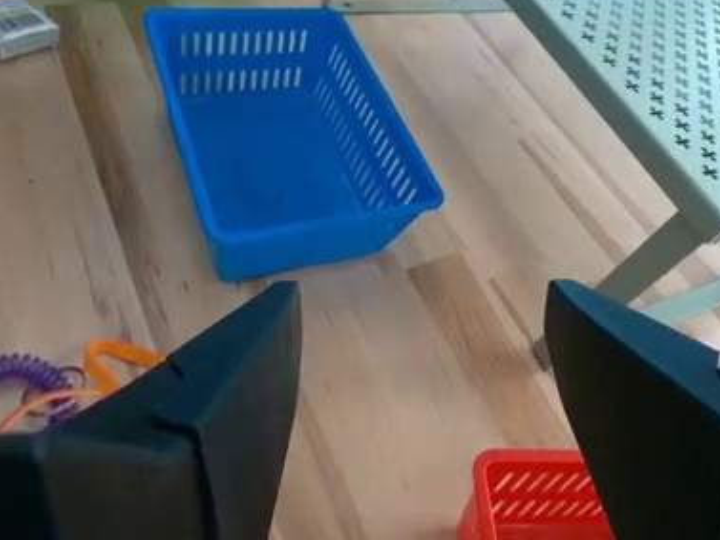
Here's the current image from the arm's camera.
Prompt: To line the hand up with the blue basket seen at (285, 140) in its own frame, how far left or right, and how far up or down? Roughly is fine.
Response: It's 7 centimeters left and 4 centimeters down in the gripper's frame.

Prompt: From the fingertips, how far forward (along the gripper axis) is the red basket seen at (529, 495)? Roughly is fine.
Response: Roughly 9 centimeters ahead of the tips.

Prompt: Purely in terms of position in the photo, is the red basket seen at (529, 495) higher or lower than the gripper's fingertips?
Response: The red basket seen at (529, 495) is lower in the photo.

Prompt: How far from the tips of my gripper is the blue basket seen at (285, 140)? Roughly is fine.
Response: 27 centimeters away.

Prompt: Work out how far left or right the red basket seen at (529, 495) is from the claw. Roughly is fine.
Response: Around 5 centimeters right.

